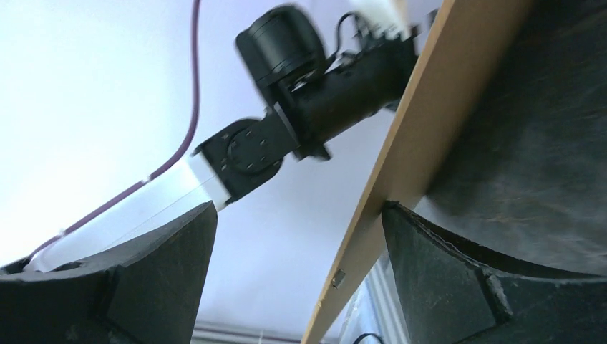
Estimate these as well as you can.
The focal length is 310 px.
In terms of distance from the camera, does point (419, 38) exceed point (366, 211)? True or false?

True.

Please report the distance between the lens and point (40, 129). Measure in centimetres. Roughly is fine.

50 cm.

Is point (188, 278) further back in the scene than point (447, 190)? True or false?

False.

For point (49, 259) and point (49, 123), which is farther from the camera?

Point (49, 123).

Straight-line distance, point (49, 259) to point (49, 123) in centimetres? Roughly is fine.

35 cm.

